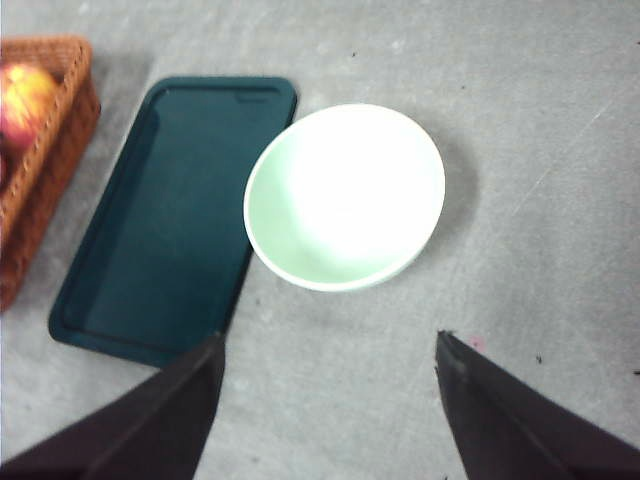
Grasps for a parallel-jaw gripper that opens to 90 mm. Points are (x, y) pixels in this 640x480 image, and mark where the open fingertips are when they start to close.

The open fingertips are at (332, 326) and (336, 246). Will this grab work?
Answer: Yes

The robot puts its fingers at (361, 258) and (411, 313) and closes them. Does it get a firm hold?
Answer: Yes

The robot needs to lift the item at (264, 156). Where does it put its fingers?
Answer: [[395, 194], [469, 177]]

